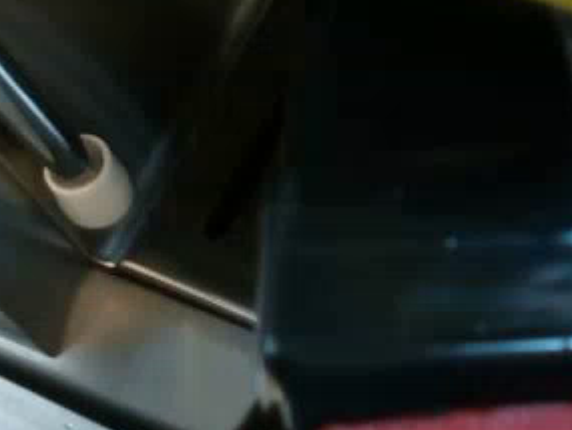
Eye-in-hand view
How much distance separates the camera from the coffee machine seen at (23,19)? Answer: 20.8 cm.
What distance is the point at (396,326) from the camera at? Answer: 7.5 cm.
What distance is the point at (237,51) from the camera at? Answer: 26.9 cm.
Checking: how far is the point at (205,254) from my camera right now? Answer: 25.0 cm.
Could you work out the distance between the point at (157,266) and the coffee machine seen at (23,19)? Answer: 6.3 cm.
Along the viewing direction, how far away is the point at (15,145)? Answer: 21.2 cm.
